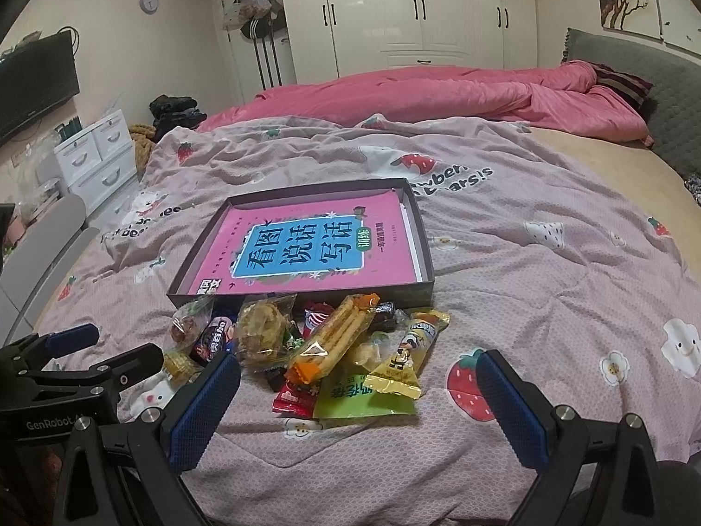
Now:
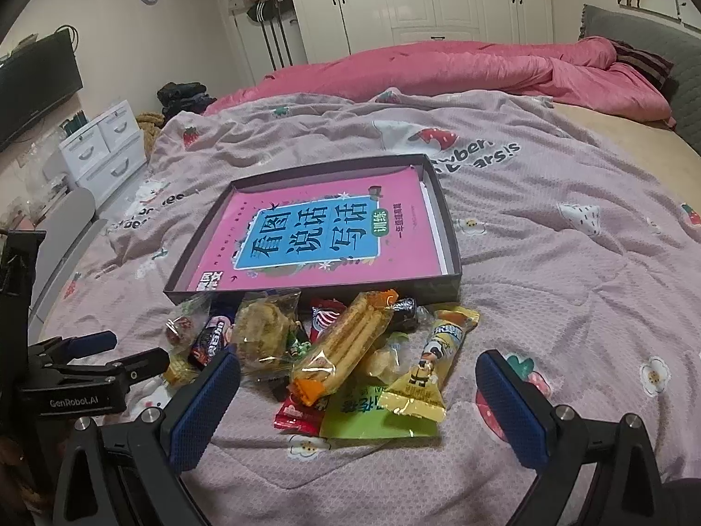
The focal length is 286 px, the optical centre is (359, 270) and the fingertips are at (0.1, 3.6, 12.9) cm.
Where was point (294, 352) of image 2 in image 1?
[290, 346]
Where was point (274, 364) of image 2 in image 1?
[273, 356]
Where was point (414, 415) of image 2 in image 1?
[395, 393]
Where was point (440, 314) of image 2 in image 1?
[416, 315]
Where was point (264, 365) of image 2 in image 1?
[264, 356]
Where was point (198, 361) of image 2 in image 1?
[200, 357]
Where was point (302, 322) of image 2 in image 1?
[296, 323]
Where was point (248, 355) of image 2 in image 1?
[250, 348]
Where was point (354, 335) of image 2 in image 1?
[343, 328]
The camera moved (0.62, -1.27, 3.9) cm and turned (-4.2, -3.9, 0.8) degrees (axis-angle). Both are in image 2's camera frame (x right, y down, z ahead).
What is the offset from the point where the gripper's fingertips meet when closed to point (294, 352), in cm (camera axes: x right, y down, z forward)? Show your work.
In image 1: (290, 346)
Lens distortion: small
Without the rotation = (290, 346) rotated by (4.2, 3.9, -0.8) degrees = (312, 324)
Shift in y = 324 - 352 = -28 px
Pixels from centre = 324 - 270 = 54 px
Depth = (focal length × move down - pixels from centre × move ahead) / shift = (286 × (-1.27) - 54 × 3.9) / (-28) = (-363.22 - 210.6) / (-28) = -573.82 / (-28) = 20.5 cm
Right of the camera ≈ -4.9 cm
Down from the camera ≈ 6.2 cm
Offset = (right, down, depth) - fingertips = (-4.9, 6.2, 20.5) - (0.1, 3.6, 12.9) = (-5.0, 2.6, 7.6) cm
Would the fingertips close on that exact spot? no
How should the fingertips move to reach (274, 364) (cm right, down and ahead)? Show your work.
In image 1: (273, 356)
Lens distortion: small
Without the rotation = (273, 356) rotated by (4.2, 3.9, -0.8) degrees = (296, 333)
Shift in y = 333 - 364 = -31 px
Pixels from centre = 333 - 270 = 63 px
Depth = (focal length × move down - pixels from centre × move ahead) / shift = (286 × (-1.27) - 63 × 3.9) / (-31) = (-363.22 - 245.7) / (-31) = -608.92 / (-31) = 19.6 cm
Right of the camera ≈ -6.3 cm
Down from the camera ≈ 7.0 cm
Offset = (right, down, depth) - fingertips = (-6.3, 7.0, 19.6) - (0.1, 3.6, 12.9) = (-6.4, 3.4, 6.7) cm
Would the fingertips close on that exact spot? no
